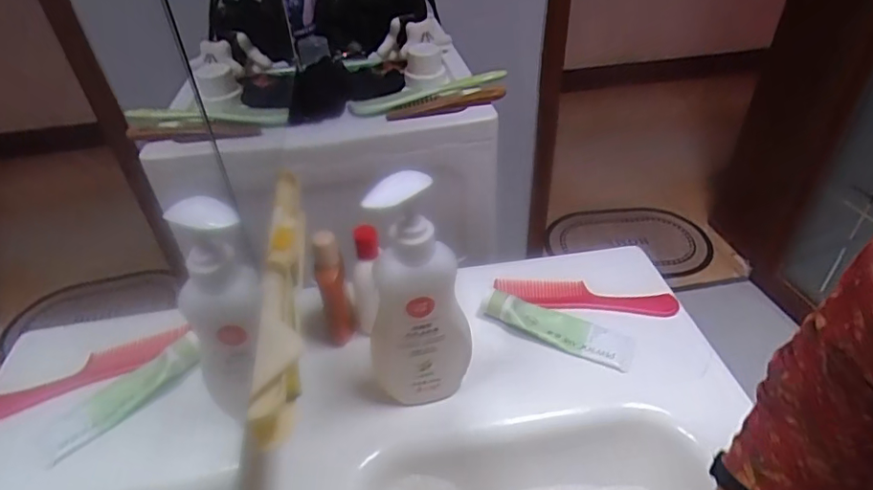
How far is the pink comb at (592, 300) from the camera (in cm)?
63.8
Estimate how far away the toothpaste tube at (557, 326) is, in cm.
59.2
